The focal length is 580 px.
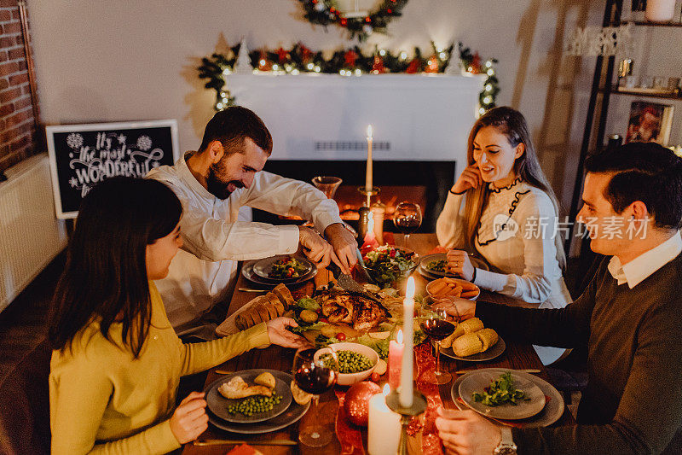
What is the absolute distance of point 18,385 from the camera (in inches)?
48.8

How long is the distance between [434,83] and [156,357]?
3.01 metres

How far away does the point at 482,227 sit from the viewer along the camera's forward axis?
2.44m

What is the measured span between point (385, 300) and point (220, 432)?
29.2 inches

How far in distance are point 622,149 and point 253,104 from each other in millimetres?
2881

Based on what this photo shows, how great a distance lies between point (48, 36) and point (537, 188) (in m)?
3.30

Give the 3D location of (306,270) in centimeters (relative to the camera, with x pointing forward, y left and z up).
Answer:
(210, 13, -16)

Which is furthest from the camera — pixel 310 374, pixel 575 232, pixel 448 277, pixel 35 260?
pixel 575 232

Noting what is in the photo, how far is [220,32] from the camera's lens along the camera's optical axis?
3.88 metres

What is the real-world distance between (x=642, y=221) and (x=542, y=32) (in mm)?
3019

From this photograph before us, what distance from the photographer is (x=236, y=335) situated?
5.16 ft

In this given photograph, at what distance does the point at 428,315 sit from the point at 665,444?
0.58m

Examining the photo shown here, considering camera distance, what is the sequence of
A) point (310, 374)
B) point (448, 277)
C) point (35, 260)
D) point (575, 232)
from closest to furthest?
point (310, 374)
point (448, 277)
point (35, 260)
point (575, 232)

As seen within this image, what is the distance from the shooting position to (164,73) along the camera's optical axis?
3.95 meters

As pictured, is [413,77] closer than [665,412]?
No

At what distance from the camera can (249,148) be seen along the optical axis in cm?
208

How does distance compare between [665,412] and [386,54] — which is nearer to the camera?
[665,412]

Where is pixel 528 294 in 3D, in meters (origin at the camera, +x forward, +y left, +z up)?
(2.04, -0.66, -0.23)

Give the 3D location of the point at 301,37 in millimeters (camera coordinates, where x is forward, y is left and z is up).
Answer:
(3918, 269, 1285)

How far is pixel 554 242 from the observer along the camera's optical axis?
7.59 feet

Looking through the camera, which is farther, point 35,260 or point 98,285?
point 35,260

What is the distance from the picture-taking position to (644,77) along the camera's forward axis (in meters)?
3.79

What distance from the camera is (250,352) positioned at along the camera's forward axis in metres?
1.57
